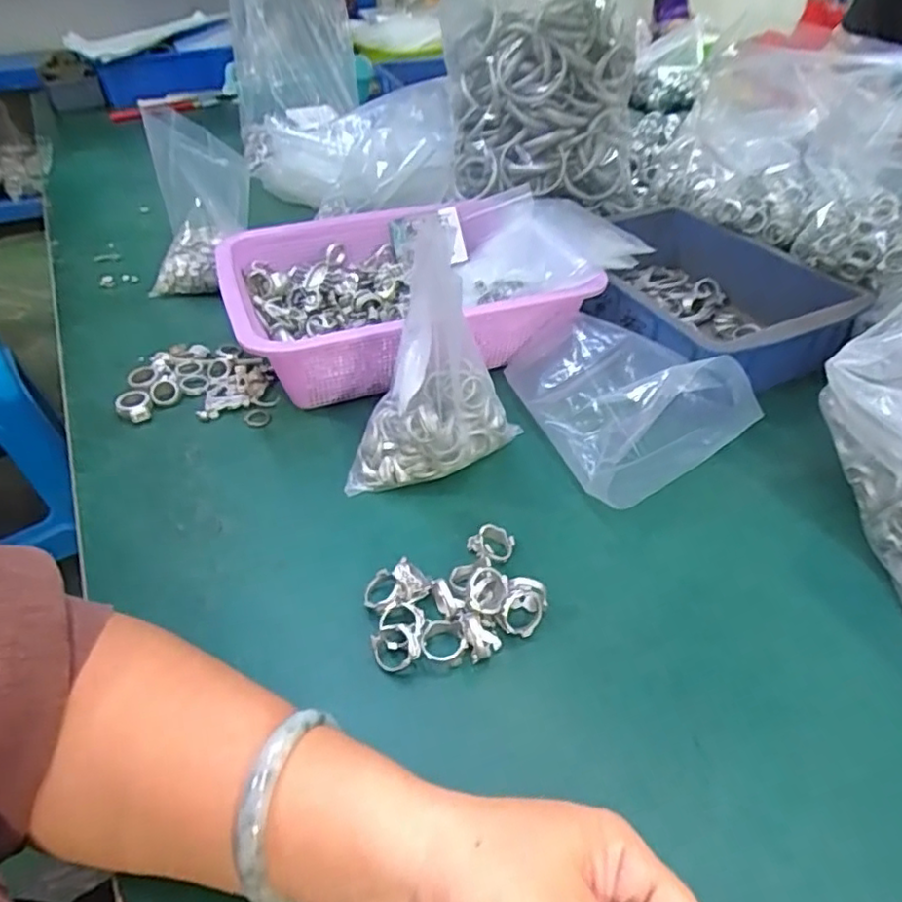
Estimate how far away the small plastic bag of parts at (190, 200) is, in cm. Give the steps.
Opposite edges: (167, 105), (177, 295)
Actual size: about 19.0 cm
Apparent size = sqrt((177 - 167)^2 + (295 - 105)^2) = 190 px
Focal length: about 630 px
Depth = focal length * actual size / apparent size = 630 * 19.0 / 190 = 63.0 cm
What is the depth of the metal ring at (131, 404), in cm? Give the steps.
Opposite edges: (114, 406), (152, 406)
Actual size: about 3.1 cm
Apparent size = 152 - 114 = 38 px
Depth = focal length * actual size / apparent size = 630 * 3.1 / 38 = 51.4 cm
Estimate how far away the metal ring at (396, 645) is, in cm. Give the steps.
Opposite edges: (374, 657), (418, 640)
Actual size: about 2.6 cm
Apparent size = sqrt((418 - 374)^2 + (657 - 640)^2) = 47 px
Depth = focal length * actual size / apparent size = 630 * 2.6 / 47 = 34.9 cm
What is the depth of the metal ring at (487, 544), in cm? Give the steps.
Opposite edges: (470, 536), (505, 562)
Actual size: about 2.8 cm
Apparent size = sqrt((505 - 470)^2 + (562 - 536)^2) = 44 px
Depth = focal length * actual size / apparent size = 630 * 2.8 / 44 = 40.1 cm
